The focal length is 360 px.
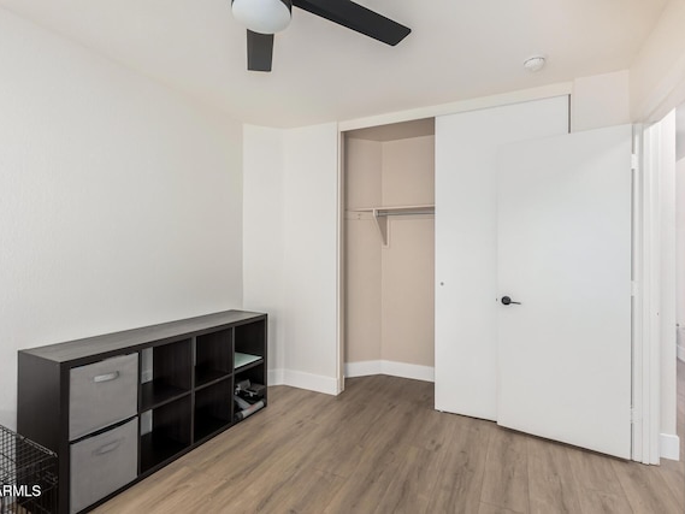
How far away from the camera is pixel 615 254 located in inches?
86.8

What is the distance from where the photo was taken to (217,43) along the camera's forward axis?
79.5 inches

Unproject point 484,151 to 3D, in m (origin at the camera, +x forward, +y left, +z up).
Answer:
(2.71, -1.05, 0.79)

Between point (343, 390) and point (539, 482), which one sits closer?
point (539, 482)

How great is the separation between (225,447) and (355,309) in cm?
176

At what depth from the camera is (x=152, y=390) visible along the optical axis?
2.27 m

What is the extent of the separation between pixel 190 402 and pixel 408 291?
2.23 meters

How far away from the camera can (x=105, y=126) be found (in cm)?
218

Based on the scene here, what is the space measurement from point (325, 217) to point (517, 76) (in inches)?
70.3

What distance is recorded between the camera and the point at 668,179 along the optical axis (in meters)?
2.22

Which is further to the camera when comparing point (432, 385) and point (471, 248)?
point (432, 385)

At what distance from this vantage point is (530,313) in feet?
8.06

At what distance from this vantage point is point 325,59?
220 cm

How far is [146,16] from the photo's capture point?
1.79 meters

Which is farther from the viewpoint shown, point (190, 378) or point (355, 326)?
point (355, 326)

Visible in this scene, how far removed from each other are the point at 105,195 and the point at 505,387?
9.46ft

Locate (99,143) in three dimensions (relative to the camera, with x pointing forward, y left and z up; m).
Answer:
(2.16, 1.44, 0.67)

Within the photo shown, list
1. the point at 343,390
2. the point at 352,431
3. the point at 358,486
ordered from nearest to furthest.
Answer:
1. the point at 358,486
2. the point at 352,431
3. the point at 343,390

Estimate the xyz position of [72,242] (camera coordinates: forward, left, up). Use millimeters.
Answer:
(2023, 1501, 80)

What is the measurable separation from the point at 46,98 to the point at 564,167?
9.89 feet

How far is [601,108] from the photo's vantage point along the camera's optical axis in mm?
2380

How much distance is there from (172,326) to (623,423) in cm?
287

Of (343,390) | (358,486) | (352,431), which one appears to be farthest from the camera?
(343,390)
